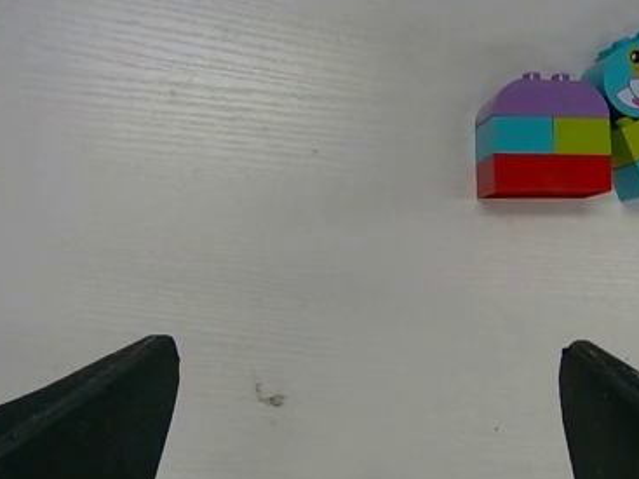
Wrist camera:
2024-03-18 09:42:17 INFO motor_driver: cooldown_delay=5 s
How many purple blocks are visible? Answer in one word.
One
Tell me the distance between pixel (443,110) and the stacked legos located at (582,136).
About 7.4 centimetres.
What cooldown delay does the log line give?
The cooldown delay is 5 seconds.
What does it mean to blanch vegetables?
Boil briefly, then cool in ice water
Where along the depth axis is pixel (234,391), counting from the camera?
About 34.6 centimetres.
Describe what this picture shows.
Two black gripper fingers are over a pale surface with colourful toy building blocks stacked near the upper right edge.
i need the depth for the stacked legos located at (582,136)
About 33.5 centimetres.
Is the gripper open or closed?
The gripper is open, with its two fingers spread apart.
